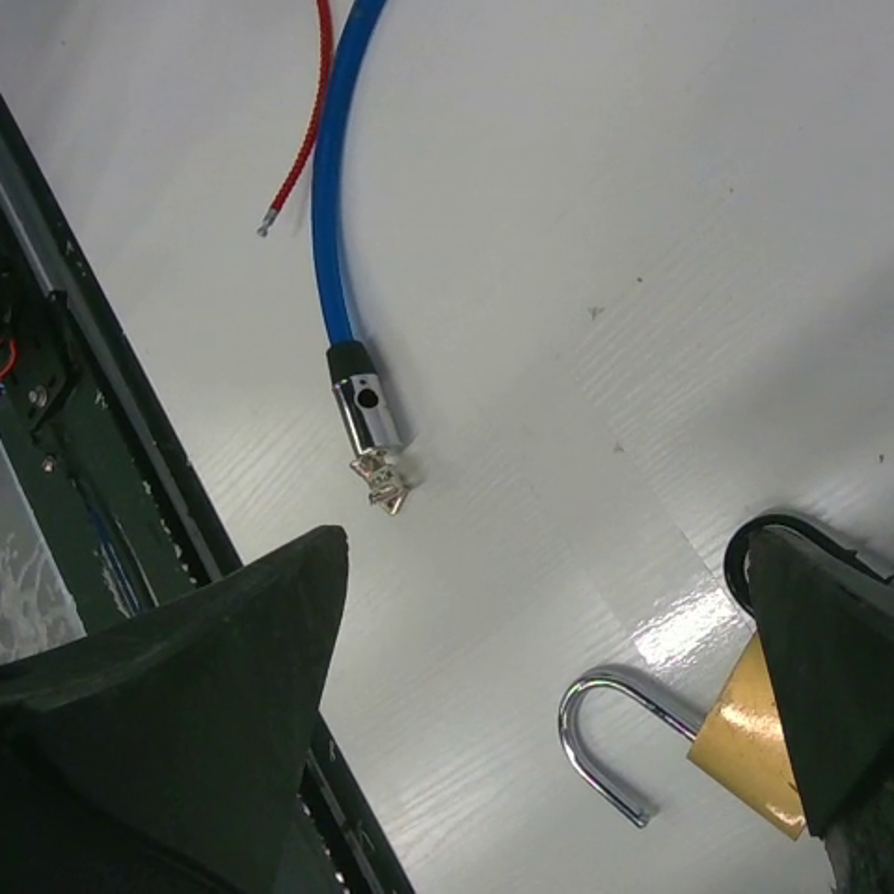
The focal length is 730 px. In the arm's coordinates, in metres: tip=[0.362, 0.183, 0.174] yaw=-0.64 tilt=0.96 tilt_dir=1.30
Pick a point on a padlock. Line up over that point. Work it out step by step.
Padlock: pixel (740, 749)
Going straight down, the gripper lands at: (741, 497)
Offset right in the image ≈ 0.003 m
Offset up in the image ≈ -0.098 m
Image right, in the arm's axes = (cos(yaw), sin(yaw)) = (cos(-0.64), sin(-0.64)) = (0.802, -0.597)
Image up, in the arm's axes = (-sin(yaw), cos(yaw)) = (0.597, 0.802)
Move = offset right * image right + offset up * image up = 0.003 * (0.802, -0.597) + (-0.098) * (0.597, 0.802) = (-0.056, -0.080) m
New position = tip + move = (0.362, 0.183) + (-0.056, -0.080) = (0.306, 0.103) m
Length of the move = sqrt((-0.056)^2 + (-0.080)^2) = 0.098 m
Lined up before moving (within 0.02 m)? 0.098 >= 0.02, so no
